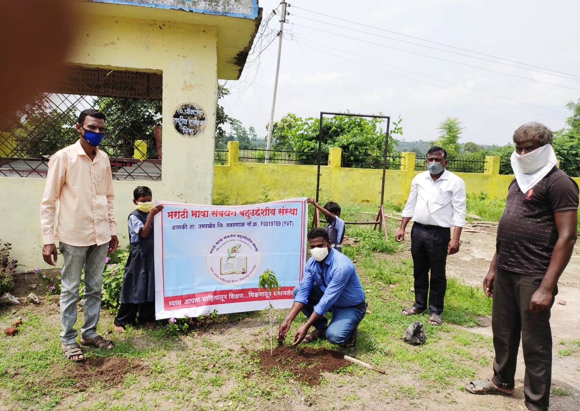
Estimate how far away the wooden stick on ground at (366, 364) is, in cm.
344.3
